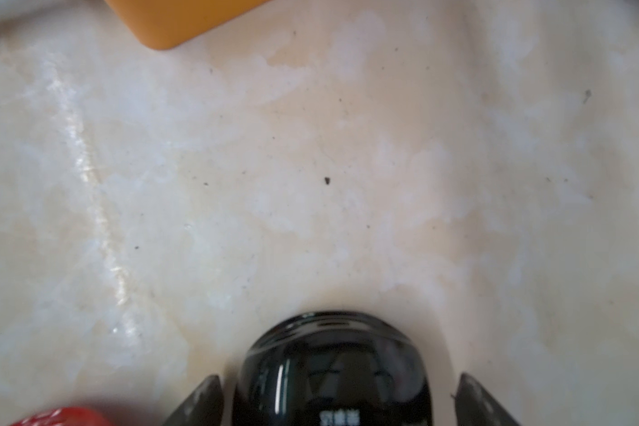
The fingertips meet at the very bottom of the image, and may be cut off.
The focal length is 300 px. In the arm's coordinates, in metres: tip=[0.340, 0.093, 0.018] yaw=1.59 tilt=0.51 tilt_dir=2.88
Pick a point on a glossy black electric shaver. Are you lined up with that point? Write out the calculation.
Glossy black electric shaver: at (331, 414)
Going straight down, the gripper lands at: (339, 397)
Gap right in the image ≈ -0.006 m
Gap up in the image ≈ 0.005 m (measured parallel to the ground, though from here the point appears below the landing spot)
Image right, in the arm's axes = (cos(yaw), sin(yaw)) = (cos(1.59), sin(1.59)) = (-0.019, 1.000)
Image up, in the arm's axes = (-sin(yaw), cos(yaw)) = (-1.000, -0.019)
Move = gap right · image right + gap up · image up = -0.006 · (-0.019, 1.000) + 0.005 · (-1.000, -0.019) = (-0.005, -0.006) m
New position = tip + move = (0.340, 0.093) + (-0.005, -0.006) = (0.335, 0.087) m
Length of the move = √((-0.005)² + (-0.006)²) = 0.008 m
Lined up (within 0.02 m)? 0.008 < 0.02, so yes
